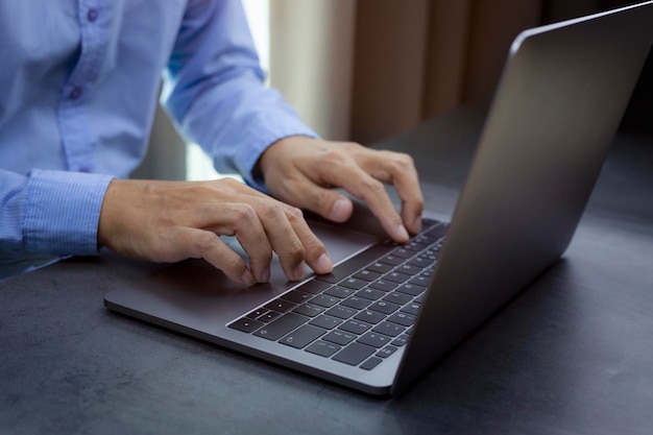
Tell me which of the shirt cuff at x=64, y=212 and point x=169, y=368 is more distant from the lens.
The more distant is the shirt cuff at x=64, y=212.
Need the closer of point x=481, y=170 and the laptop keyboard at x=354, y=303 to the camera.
Looks like point x=481, y=170.
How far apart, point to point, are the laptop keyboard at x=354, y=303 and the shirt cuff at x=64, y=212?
Approximately 25.9 cm.
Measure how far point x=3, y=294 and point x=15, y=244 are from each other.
That's roughly 8.9 cm.
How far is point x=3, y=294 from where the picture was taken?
I'd estimate 98.5 cm.
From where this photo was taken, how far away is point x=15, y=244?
It's roughly 106.6 cm from the lens.
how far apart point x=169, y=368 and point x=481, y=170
Best guess: 25.7 cm.
